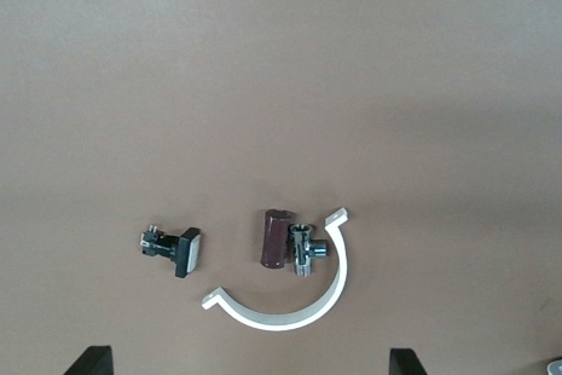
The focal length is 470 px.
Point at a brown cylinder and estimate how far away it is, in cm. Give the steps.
Position in the image: (278, 219)
Endpoints: (274, 268), (279, 209)
Apparent size = √((279 − 274)² + (268 − 209)²) = 59 px
Physical size ≈ 6.6 cm
Distance from the camera = focal length × physical size / apparent size = 470 × 6.6 / 59 = 52.6 cm
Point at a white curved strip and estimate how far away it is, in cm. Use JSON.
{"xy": [270, 322], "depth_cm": 55.4}
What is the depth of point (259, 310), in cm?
56.7
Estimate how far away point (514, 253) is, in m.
0.534
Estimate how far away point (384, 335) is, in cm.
57.2
